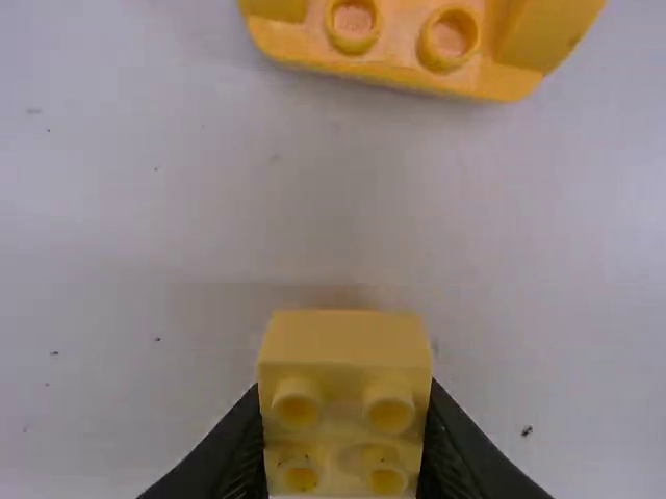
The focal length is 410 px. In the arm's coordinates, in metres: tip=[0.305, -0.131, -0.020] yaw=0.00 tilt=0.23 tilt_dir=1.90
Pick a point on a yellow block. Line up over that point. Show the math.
Yellow block: pixel (343, 353)
Spot straight below the gripper: (344, 400)
Offset right in the image ≈ 0.001 m
Offset up in the image ≈ 0.019 m
Image right, in the arm's axes = (cos(yaw), sin(yaw)) = (cos(0.00), sin(0.00)) = (1.000, 0.000)
Image up, in the arm's axes = (-sin(yaw), cos(yaw)) = (0.000, 1.000)
Move = offset right · image right + offset up · image up = 0.001 · (1.000, 0.000) + 0.019 · (0.000, 1.000) = (0.001, 0.019) m
New position = tip + move = (0.305, -0.131) + (0.001, 0.019) = (0.306, -0.112) m
Distance to move = √(0.001² + 0.019²) = 0.019 m
Lined up already (within 0.02 m)? 0.019 < 0.02, so yes
